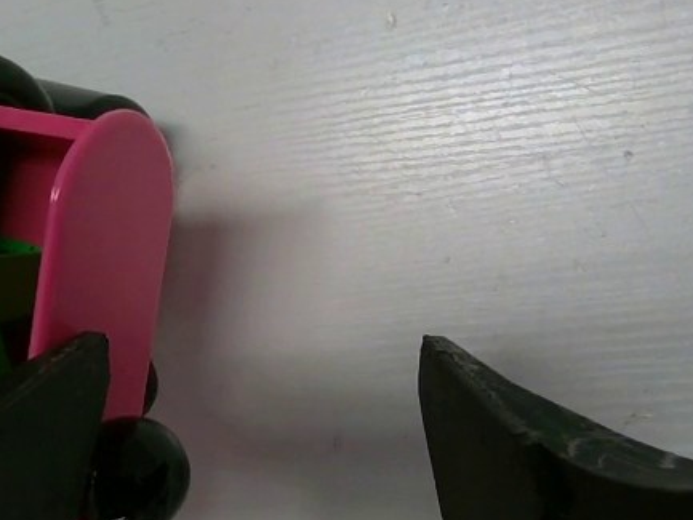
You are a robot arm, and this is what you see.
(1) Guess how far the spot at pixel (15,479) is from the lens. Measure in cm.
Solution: 9.5
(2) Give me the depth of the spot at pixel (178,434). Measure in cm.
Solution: 25.1
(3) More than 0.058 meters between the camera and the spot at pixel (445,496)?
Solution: yes
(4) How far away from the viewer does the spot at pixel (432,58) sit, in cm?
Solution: 22.1
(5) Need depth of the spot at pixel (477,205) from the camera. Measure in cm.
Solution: 21.9
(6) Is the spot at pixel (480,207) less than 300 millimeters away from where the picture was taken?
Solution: yes
